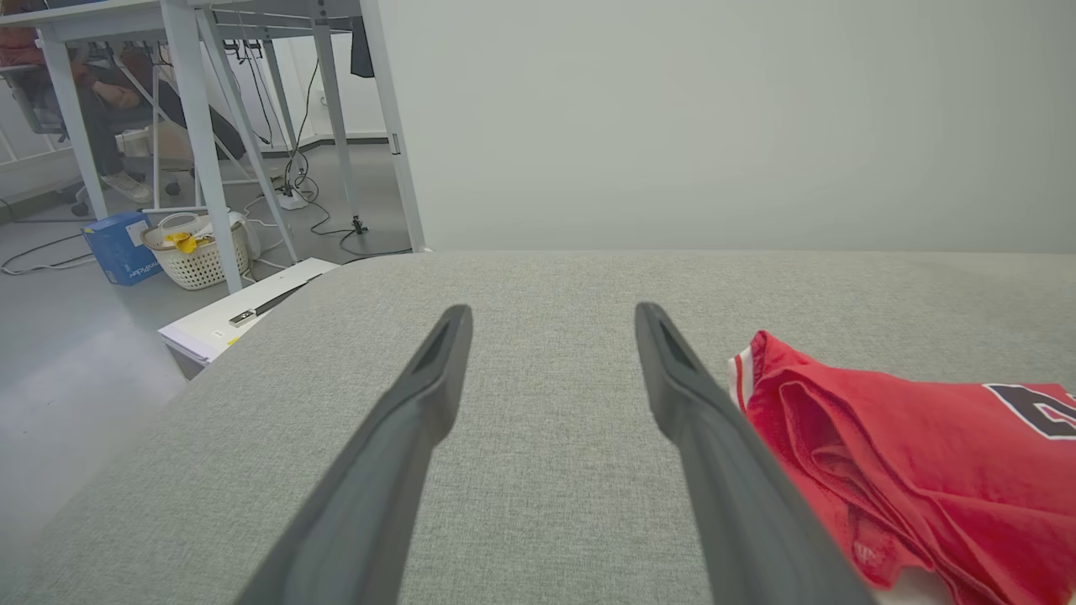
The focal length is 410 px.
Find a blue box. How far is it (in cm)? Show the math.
Position in the image: (129, 263)
Edges: (111, 216), (137, 281)
Span in pixels = sqrt((137 - 111)^2 + (281 - 216)^2) = 70 px
Real span: about 21.4 cm
Depth = focal length * real span / span in pixels = 410 * 21.4 / 70 = 125.3 cm
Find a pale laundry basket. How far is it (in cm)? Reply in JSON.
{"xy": [196, 271], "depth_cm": 118.1}
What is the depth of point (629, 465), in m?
0.221
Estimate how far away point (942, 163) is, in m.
0.528
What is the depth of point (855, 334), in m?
0.296
